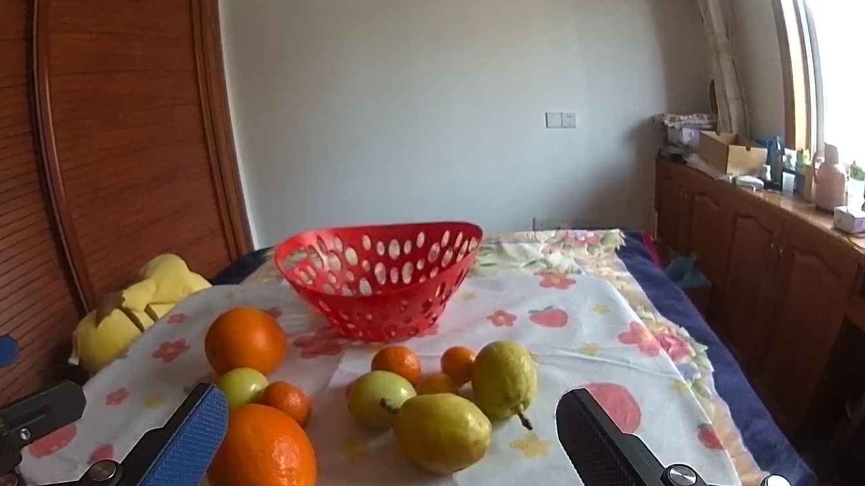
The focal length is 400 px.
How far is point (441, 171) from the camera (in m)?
2.18
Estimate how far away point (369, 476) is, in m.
0.27
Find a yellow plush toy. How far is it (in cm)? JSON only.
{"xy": [105, 332], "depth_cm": 62.2}
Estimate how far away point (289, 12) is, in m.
1.93
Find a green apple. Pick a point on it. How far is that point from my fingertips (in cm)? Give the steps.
Where the fingertips would meet: pixel (396, 381), depth ≈ 12.9 cm
Green apple: pixel (379, 393), depth ≈ 30.2 cm
Ahead = object depth - fingertip depth = 30.2 - 12.9 = 17.3 cm
Right of the fingertips ≈ -1.2 cm
Down from the fingertips ≈ 5.9 cm
Distance = √(ahead² + right² + down²) = √(17.3² + (-1.2)² + 5.9²) = 18.3 cm
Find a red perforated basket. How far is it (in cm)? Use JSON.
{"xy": [336, 265], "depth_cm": 55.2}
